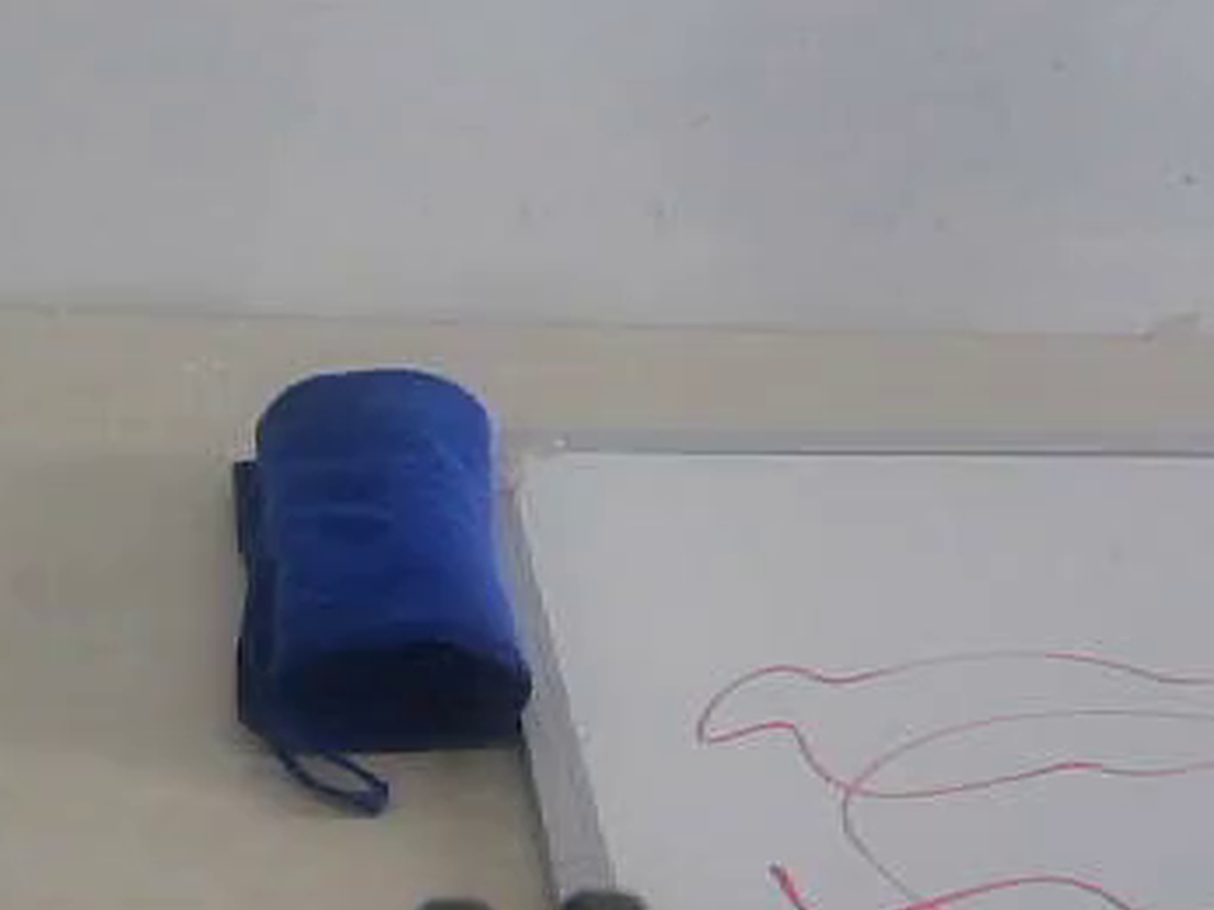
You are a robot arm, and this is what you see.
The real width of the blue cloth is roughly 7.1 cm.
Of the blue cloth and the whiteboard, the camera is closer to the blue cloth.
